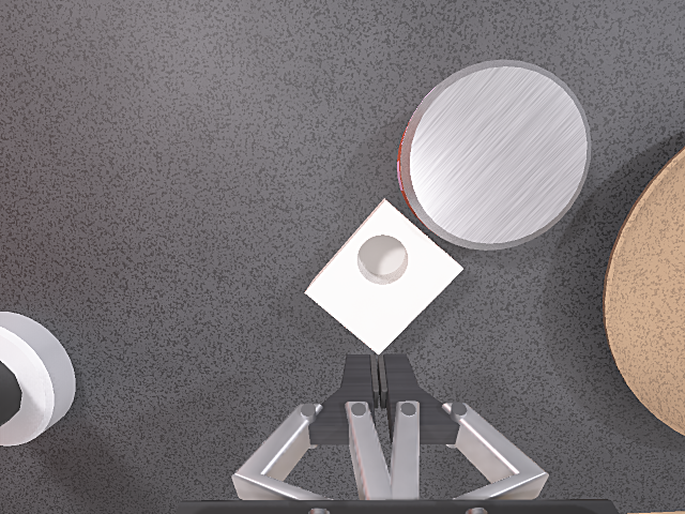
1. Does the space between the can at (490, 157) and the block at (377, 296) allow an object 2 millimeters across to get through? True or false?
True.
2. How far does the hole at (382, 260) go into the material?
21 millimeters.
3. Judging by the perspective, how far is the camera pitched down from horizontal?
77 degrees.
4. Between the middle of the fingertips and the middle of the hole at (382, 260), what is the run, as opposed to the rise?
26 millimeters.
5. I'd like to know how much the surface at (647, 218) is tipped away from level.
22 degrees.
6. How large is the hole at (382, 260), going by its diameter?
26 millimeters.
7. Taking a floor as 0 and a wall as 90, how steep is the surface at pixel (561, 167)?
0 degrees.
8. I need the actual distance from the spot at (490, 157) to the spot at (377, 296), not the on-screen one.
86 millimeters.
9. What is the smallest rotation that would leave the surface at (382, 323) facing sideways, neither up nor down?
90 degrees.
